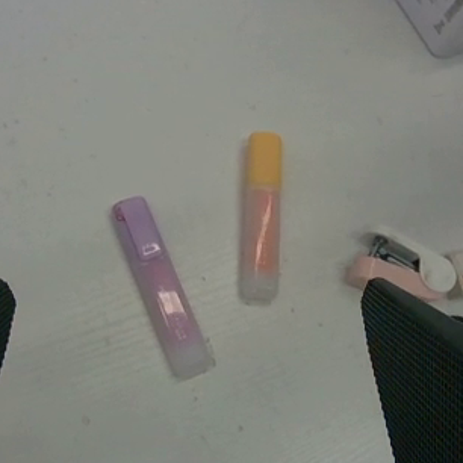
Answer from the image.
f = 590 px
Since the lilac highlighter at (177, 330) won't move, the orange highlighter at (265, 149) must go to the left in the image to meet it.
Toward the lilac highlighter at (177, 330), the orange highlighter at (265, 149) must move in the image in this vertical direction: down.
